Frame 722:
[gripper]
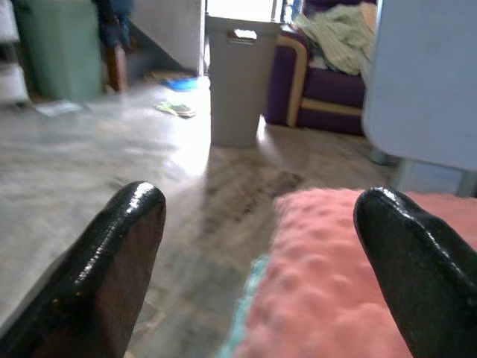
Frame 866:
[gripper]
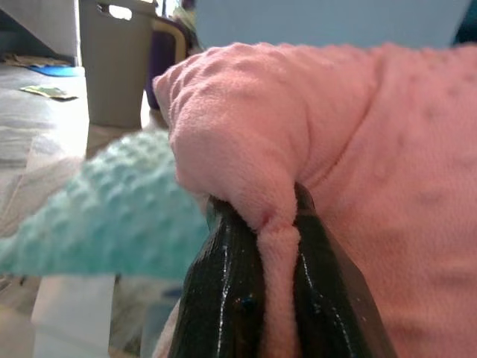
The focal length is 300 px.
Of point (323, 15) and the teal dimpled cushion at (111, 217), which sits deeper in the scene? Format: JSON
{"value": "point (323, 15)"}
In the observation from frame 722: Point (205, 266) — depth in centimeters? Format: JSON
{"value_cm": 77.4}
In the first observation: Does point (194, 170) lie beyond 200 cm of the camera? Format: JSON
{"value": false}
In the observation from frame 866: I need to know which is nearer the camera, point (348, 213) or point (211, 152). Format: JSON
{"value": "point (211, 152)"}
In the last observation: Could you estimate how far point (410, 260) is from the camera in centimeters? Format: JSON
{"value_cm": 8.7}
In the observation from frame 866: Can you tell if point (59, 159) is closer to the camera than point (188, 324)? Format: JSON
{"value": false}
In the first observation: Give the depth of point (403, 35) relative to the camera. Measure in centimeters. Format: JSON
{"value_cm": 27.6}
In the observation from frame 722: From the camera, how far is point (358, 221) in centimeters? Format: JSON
{"value_cm": 10.2}
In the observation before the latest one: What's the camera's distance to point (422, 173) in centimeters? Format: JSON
{"value_cm": 30.6}
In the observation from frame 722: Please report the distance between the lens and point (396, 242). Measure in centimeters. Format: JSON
{"value_cm": 7.9}
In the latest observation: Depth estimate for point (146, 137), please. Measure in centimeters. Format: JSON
{"value_cm": 32.1}
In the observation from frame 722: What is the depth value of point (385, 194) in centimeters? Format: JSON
{"value_cm": 9.0}
